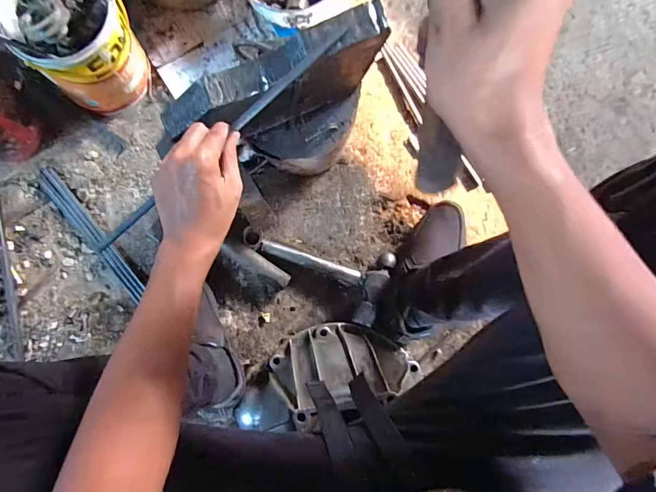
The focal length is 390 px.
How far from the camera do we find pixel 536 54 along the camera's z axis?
0.703ft

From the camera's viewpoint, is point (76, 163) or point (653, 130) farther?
point (653, 130)

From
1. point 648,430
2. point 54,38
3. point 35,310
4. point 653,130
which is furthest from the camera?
point 653,130

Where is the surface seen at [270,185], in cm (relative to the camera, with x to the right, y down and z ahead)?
(-11.4, -11.6, 73.8)

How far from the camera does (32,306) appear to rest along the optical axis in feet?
2.199

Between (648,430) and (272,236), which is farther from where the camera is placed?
(272,236)

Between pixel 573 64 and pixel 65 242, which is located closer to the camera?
pixel 65 242

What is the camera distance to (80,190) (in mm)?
697

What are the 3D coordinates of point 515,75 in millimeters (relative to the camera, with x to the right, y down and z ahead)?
(96, -89, 213)

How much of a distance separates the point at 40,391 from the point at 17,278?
0.410 meters

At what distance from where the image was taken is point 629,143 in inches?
32.67

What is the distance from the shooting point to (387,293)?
2.263 ft

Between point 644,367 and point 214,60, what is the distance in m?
0.793

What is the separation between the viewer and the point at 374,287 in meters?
0.699

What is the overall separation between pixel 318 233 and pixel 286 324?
0.183 meters

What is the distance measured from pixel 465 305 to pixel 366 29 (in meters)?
0.363

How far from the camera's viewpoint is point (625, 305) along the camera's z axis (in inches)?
9.93

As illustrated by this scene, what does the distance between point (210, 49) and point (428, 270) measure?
60.3 centimetres

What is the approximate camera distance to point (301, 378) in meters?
0.595

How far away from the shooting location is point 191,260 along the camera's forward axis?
0.336 metres

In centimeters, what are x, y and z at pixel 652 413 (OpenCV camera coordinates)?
(19.4, 10.1, 25.7)

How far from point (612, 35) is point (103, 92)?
1.028 m

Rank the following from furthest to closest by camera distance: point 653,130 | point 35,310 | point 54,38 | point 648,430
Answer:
point 653,130 → point 35,310 → point 54,38 → point 648,430
